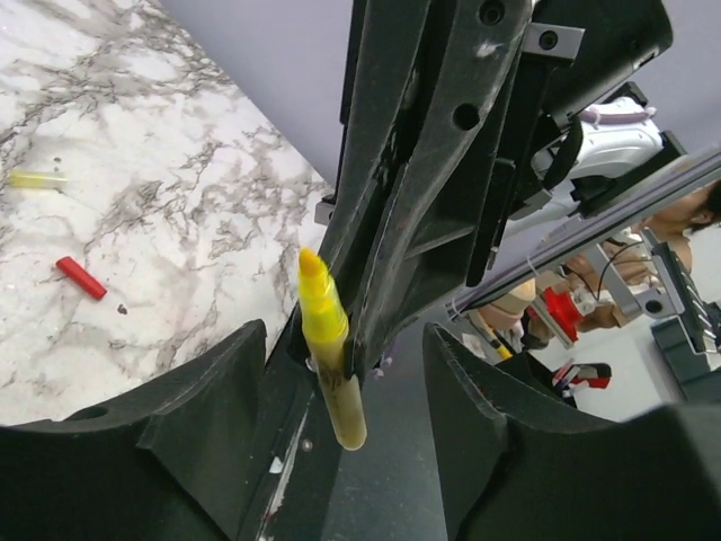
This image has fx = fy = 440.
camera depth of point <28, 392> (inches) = 12
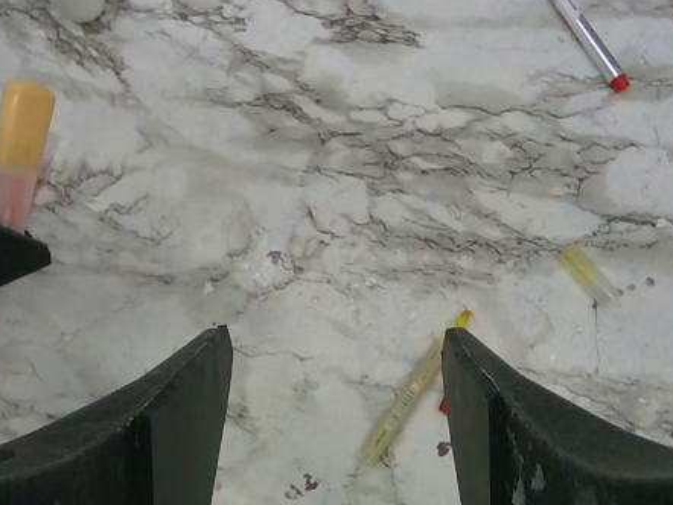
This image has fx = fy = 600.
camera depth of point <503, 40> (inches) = 15
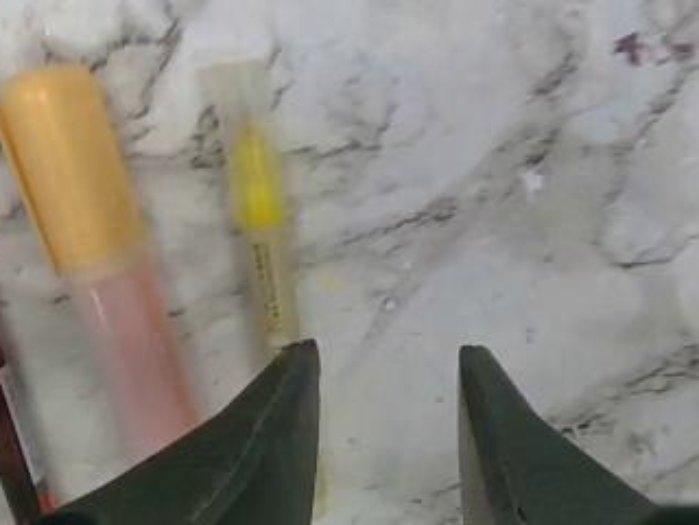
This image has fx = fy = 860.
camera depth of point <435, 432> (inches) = 9
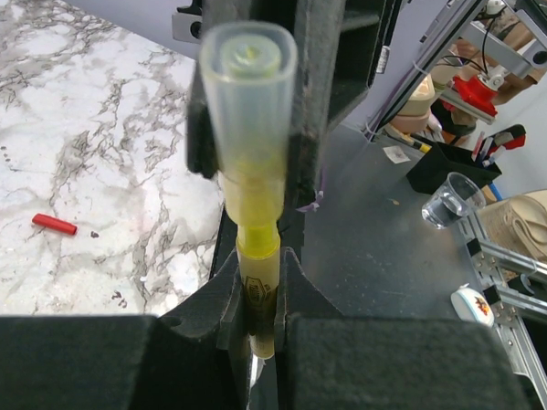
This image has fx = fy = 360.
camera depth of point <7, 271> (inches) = 14
